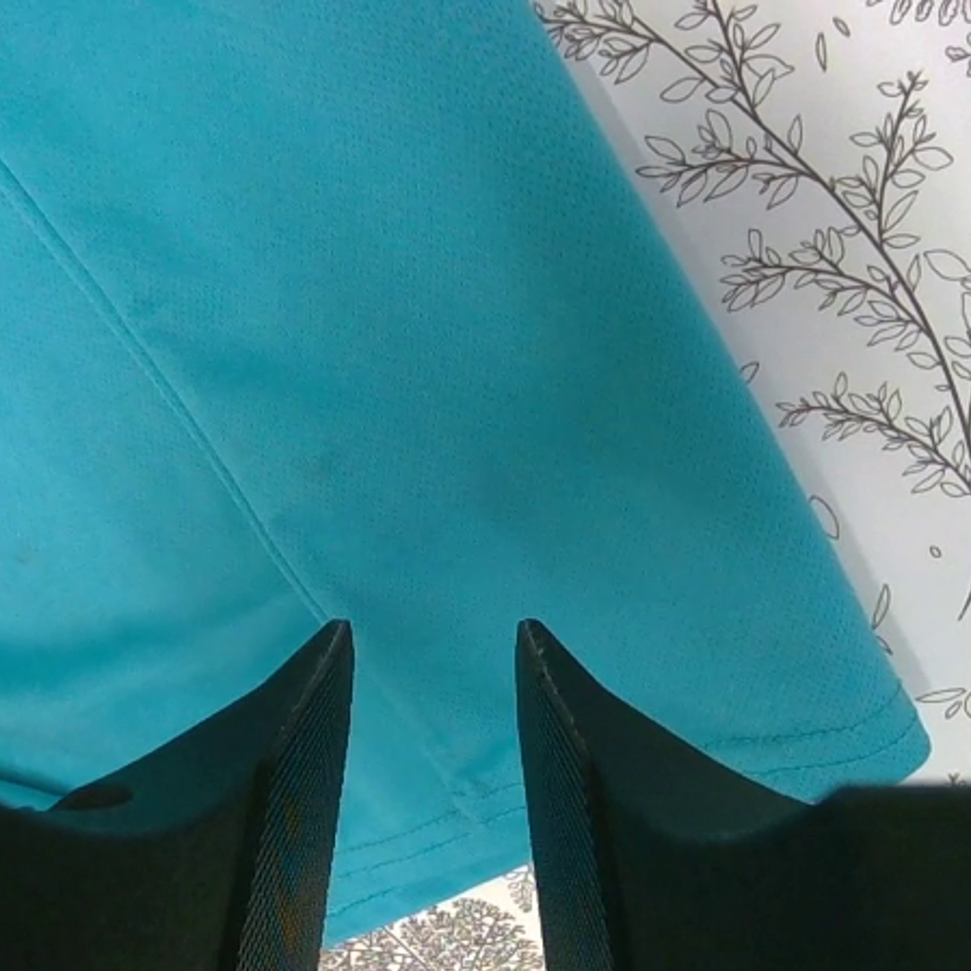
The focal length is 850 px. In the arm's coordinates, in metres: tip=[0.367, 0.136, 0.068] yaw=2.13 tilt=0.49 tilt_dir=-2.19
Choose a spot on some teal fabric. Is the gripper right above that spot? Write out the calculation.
Teal fabric: at (191, 329)
Spot straight below the gripper: (480, 519)
Offset right in the image ≈ -0.067 m
Offset up in the image ≈ 0.041 m
Image right, in the arm's axes = (cos(yaw), sin(yaw)) = (cos(2.13), sin(2.13)) = (-0.531, 0.848)
Image up, in the arm's axes = (-sin(yaw), cos(yaw)) = (-0.848, -0.531)
Move = offset right · image right + offset up · image up = -0.067 · (-0.531, 0.848) + 0.041 · (-0.848, -0.531) = (0.001, -0.079) m
New position = tip + move = (0.367, 0.136) + (0.001, -0.079) = (0.368, 0.057) m
Distance to move = √(0.001² + (-0.079)²) = 0.079 m
Lined up (within 0.02 m)? 0.079 ≥ 0.02, so no
